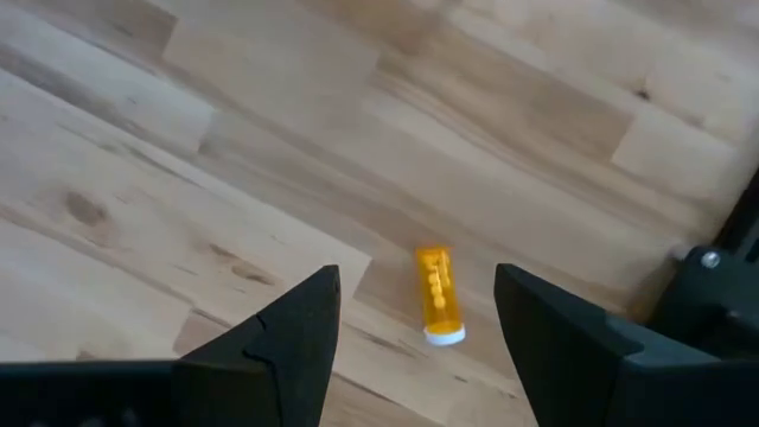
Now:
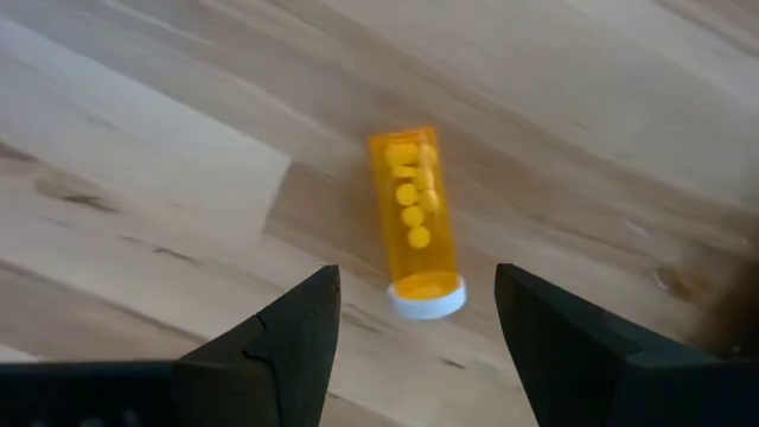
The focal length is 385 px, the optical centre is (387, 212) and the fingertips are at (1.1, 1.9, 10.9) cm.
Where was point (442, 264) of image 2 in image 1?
[452, 317]
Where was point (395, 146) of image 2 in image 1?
[427, 254]
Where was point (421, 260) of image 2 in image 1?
[441, 314]
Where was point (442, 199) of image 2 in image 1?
[452, 281]
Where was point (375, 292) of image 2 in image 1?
[415, 333]
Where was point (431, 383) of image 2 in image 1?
[447, 391]
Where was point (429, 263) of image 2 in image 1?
[445, 316]
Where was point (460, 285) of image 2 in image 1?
[462, 327]
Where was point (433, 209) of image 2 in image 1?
[447, 286]
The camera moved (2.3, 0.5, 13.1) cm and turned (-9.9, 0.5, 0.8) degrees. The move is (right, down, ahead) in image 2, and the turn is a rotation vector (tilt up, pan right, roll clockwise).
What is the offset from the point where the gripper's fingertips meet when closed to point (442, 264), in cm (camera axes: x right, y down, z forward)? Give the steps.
Match in image 1: (452, 317)
Lens distortion: small, but there's too little parallax to triangulate reliably
Depth ≈ 14.3 cm
Right of the camera = (x − centre x) × depth / focal length = (442 − 387) × 14.3 / 385 = 2.0 cm
Down from the camera = (y − centre y) × depth / focal length = (264 − 212) × 14.3 / 385 = 1.9 cm
Offset = (right, down, depth) − fingertips = (2.0, 1.9, 14.3) − (1.1, 1.9, 10.9) = (0.9, 0.0, 3.4) cm
Would closing now pinch that exact spot? no
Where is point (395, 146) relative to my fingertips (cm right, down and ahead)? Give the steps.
Match in image 1: (427, 254)
Lens distortion: small
Without the rotation = (427, 254) rotated by (9.9, -0.5, -0.8) degrees = (424, 187)
Disparity in y = 187 − 146 = 41 px
Pixels from centre = 187 − 212 = -25 px
Depth = (focal length × move down − pixels from centre × move ahead) / disparity = (385 × 0.5 − (-25) × 13.1) / 41 = (192.5 − (-327.5)) / 41 = 520 / 41 = 12.7 cm
Right of the camera = (x − centre x) × depth / focal length = (395 − 387) × 12.7 / 385 = 0.3 cm
Down from the camera = (y − centre y) × depth / focal length = (146 − 212) × 12.7 / 385 = -2.2 cm
Offset = (right, down, depth) − fingertips = (0.3, -2.2, 12.7) − (1.1, 1.9, 10.9) = (-0.8, -4.1, 1.8) cm
Would closing now pinch that exact spot? no
